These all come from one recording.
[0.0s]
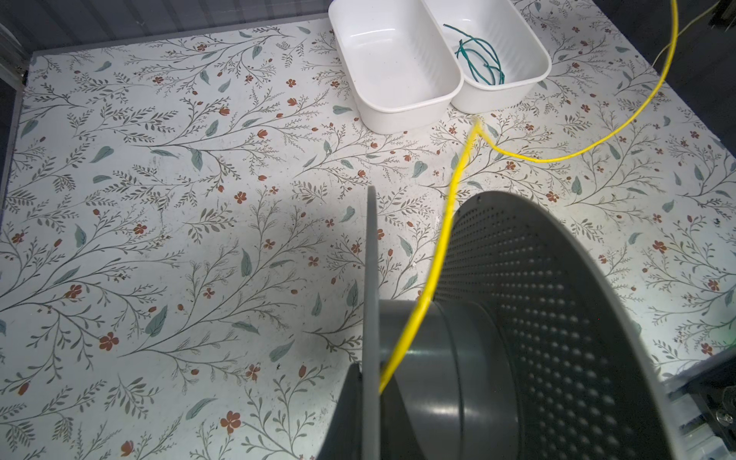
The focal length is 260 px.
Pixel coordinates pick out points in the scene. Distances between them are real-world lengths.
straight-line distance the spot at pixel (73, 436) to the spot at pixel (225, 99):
43 cm
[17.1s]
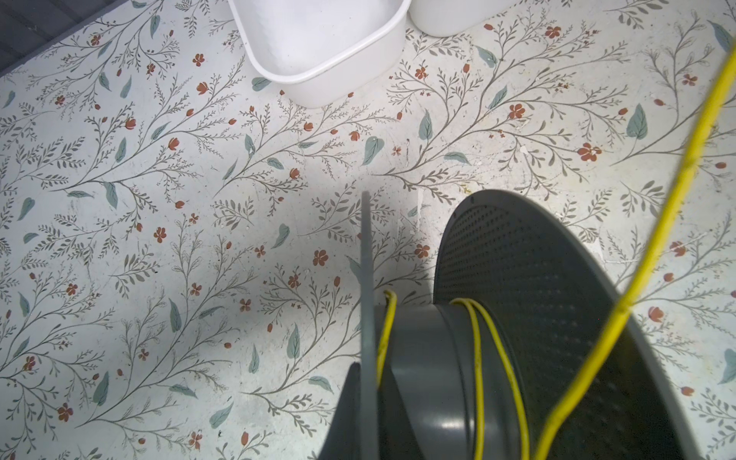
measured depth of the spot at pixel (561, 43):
27 cm
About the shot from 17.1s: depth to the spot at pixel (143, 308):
29 cm
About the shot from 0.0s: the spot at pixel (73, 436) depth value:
26 cm
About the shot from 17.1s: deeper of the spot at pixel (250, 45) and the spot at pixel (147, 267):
the spot at pixel (147, 267)
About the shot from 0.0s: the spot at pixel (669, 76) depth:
55 cm
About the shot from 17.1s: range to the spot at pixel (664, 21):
25 cm
